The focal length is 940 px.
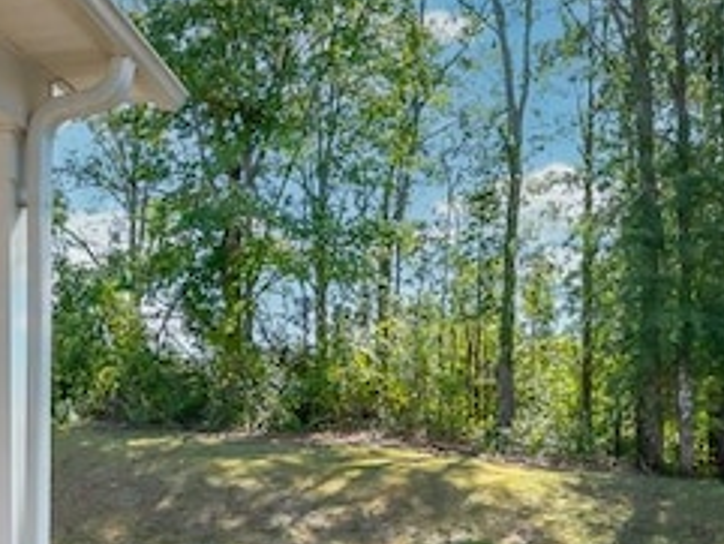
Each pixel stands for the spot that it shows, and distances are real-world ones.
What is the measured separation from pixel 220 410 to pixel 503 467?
10.1 ft

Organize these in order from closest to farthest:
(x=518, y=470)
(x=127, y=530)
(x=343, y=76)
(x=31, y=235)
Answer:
(x=31, y=235) → (x=127, y=530) → (x=518, y=470) → (x=343, y=76)

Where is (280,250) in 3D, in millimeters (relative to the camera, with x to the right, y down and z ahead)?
(-916, -207, 10399)

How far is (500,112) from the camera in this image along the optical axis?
12.3 meters

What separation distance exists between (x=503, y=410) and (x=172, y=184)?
15.0ft

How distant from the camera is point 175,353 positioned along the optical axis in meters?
10.4

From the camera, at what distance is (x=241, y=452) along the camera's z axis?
9037 mm

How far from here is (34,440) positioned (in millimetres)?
2842

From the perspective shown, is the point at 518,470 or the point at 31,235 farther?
the point at 518,470

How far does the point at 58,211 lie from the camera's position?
1083 cm

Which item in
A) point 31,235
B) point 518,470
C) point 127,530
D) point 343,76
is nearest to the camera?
point 31,235

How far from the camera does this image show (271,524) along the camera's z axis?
756cm

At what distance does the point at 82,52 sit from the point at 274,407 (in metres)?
7.80

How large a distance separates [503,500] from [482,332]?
13.5 ft

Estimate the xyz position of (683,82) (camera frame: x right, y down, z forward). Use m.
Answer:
(3.22, -1.87, 10.83)

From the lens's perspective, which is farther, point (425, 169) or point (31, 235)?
point (425, 169)

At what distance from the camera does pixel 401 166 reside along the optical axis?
1171 centimetres

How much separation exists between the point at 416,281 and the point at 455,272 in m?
0.56

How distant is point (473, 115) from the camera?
1245 centimetres

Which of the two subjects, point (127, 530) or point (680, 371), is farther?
point (680, 371)

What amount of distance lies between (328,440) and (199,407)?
151 centimetres

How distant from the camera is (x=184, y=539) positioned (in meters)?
7.27

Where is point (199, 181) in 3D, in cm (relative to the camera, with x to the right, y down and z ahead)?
(-183, -98, 1054)
